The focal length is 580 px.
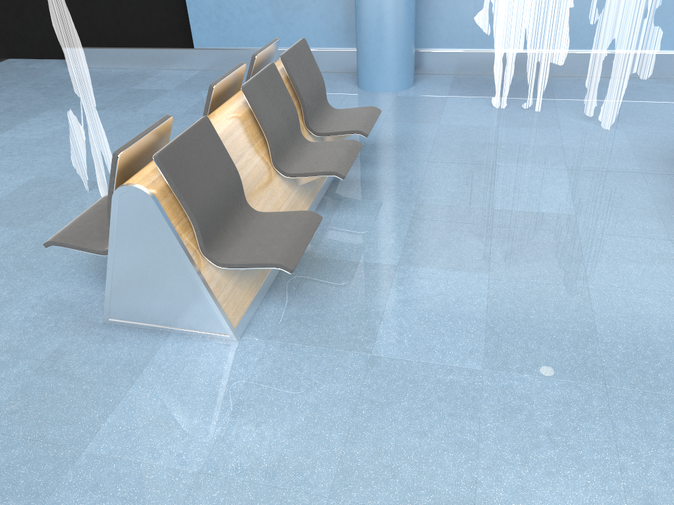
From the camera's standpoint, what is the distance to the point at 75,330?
289 centimetres

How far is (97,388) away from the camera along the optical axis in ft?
8.34

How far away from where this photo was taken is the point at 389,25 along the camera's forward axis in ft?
18.0

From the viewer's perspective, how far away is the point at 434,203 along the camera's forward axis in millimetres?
3817

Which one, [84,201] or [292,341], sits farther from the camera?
[84,201]

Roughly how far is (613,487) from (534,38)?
3.93 metres

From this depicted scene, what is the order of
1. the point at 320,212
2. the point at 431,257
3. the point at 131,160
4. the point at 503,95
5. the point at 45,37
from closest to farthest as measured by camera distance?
the point at 131,160
the point at 431,257
the point at 320,212
the point at 503,95
the point at 45,37

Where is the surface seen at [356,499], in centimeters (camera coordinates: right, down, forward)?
(7, 86, 202)

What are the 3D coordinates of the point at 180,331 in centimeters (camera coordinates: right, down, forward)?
(-76, 38, 282)

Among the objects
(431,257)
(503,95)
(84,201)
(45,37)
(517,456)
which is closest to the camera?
(517,456)

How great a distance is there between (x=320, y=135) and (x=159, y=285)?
1.73m

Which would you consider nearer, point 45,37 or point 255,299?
point 255,299

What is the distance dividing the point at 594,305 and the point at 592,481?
3.42 ft

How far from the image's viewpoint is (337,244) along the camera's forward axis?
345cm

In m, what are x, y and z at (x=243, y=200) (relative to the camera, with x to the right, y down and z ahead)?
(-0.48, -0.27, 2.99)

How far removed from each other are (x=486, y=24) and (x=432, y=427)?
3.87 metres

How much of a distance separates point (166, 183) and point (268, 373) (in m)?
0.94

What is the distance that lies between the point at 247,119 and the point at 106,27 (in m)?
5.17

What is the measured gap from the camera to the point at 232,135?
3087mm

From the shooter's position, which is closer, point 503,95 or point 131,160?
point 131,160

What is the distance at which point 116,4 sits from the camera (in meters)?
7.16

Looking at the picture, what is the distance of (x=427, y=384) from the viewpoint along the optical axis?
96.9 inches

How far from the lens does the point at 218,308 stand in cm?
268
